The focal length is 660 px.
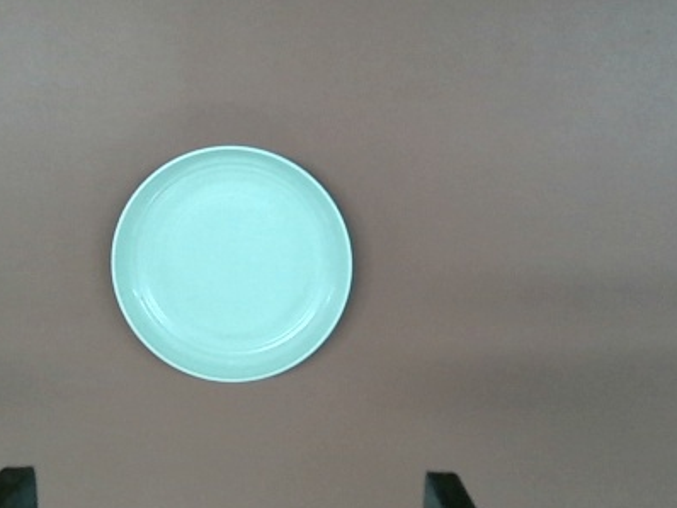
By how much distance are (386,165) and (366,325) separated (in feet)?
0.453

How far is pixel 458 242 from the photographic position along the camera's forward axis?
0.567 metres

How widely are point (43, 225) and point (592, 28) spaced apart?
482mm

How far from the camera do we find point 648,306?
586 mm

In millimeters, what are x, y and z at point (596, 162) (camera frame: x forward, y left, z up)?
(562, -211, 76)

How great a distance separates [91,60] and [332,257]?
0.843 ft

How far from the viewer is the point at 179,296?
1.823ft

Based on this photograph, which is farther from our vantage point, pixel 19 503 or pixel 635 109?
pixel 635 109

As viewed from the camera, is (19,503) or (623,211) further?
(623,211)

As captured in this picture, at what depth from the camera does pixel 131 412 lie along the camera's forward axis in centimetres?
57.9

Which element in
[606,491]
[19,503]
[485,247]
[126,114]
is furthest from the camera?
[606,491]

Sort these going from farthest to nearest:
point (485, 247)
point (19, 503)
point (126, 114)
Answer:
point (485, 247)
point (126, 114)
point (19, 503)

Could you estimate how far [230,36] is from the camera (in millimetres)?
526

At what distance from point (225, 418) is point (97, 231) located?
200 mm

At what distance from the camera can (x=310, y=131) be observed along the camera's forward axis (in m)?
0.544

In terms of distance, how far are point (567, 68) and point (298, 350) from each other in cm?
31.9

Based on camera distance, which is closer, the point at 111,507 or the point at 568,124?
the point at 568,124

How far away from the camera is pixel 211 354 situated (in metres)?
0.561

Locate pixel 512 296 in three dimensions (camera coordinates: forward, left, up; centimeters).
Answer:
(57.8, -14.7, -3.6)

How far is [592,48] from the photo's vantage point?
0.545 metres

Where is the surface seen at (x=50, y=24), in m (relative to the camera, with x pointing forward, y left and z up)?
(0.515, 0.236, 0.188)

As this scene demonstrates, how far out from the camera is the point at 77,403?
575mm

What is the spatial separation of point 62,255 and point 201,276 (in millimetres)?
123
